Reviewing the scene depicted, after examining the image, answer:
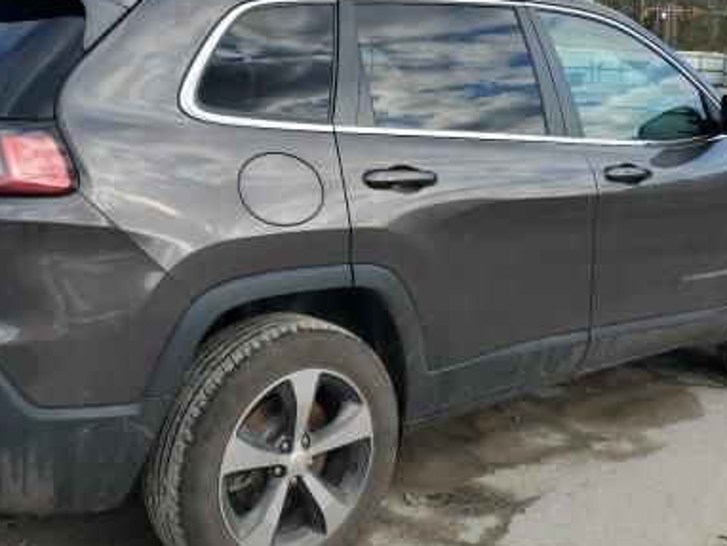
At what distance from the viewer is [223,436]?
8.33 feet

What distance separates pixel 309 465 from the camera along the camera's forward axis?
279 centimetres

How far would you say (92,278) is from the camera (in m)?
2.30

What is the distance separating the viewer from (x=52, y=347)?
2.27m

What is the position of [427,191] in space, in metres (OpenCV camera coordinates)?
(0.19, -0.25, 2.94)

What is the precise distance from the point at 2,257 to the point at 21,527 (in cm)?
126

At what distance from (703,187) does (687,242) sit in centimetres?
23

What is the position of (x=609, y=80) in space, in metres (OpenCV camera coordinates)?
(0.94, -0.74, 3.77)

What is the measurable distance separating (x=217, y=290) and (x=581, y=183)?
4.96 feet

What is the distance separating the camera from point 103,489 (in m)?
2.47

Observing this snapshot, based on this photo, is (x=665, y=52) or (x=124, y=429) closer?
(x=124, y=429)

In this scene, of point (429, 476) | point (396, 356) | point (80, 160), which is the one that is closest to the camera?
point (80, 160)

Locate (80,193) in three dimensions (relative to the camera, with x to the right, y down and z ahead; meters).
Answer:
(-0.68, -0.19, 2.28)

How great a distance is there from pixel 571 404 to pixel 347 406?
6.17 feet

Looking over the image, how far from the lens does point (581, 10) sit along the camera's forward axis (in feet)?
12.1

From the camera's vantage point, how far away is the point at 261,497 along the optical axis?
2.75 m

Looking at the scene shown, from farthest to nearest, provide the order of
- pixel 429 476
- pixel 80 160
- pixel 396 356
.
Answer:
pixel 429 476
pixel 396 356
pixel 80 160

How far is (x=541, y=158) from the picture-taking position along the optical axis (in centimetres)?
332

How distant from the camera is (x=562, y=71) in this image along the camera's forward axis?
352 centimetres

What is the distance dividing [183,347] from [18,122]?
0.69m

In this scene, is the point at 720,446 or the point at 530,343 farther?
the point at 720,446

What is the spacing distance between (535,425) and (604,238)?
3.29ft
